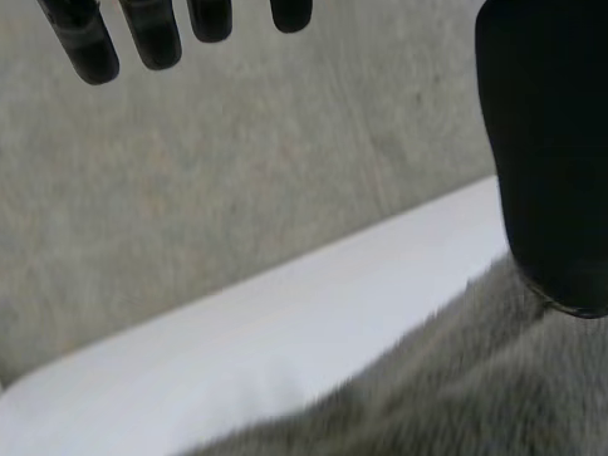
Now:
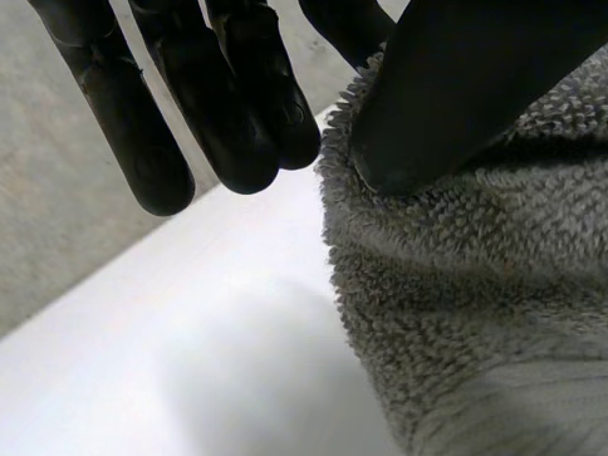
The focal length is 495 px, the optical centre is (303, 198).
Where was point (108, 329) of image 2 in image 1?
[311, 295]
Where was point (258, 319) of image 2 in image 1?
[427, 305]
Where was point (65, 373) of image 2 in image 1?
[282, 314]
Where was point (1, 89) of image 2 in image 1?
[269, 119]
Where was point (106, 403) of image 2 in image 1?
[316, 333]
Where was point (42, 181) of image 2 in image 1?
[277, 186]
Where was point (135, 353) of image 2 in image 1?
[334, 311]
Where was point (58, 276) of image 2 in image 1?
[270, 255]
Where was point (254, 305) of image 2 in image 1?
[424, 297]
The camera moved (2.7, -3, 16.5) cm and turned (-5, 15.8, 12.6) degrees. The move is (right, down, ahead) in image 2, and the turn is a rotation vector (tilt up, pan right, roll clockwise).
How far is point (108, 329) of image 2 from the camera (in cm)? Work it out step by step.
Same point in image 1: (311, 295)
Lens distortion: small
Without the rotation = (311, 295) rotated by (5, -15.8, -12.6) degrees = (190, 264)
Parallax in x = 190 - 108 = 82 px
Pixels from centre = 190 - 303 = -113 px
Depth = (focal length * move right - pixels from centre * move ahead) / parallax = (495 * 2.7 - (-113) * 16.5) / 82 = (1336.5 - (-1864.5)) / 82 = 3201 / 82 = 39.0 cm
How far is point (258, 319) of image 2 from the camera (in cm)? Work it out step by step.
Same point in image 1: (427, 305)
Lens distortion: small
Without the rotation = (427, 305) rotated by (5, -15.8, -12.6) degrees = (303, 244)
Parallax in y = 244 - 319 = -75 px
Pixels from centre = 244 - 198 = 46 px
Depth = (focal length * move down - pixels from centre * move ahead) / parallax = (495 * (-3) - 46 * 16.5) / (-75) = (-1485 - 759) / (-75) = -2244 / (-75) = 29.9 cm
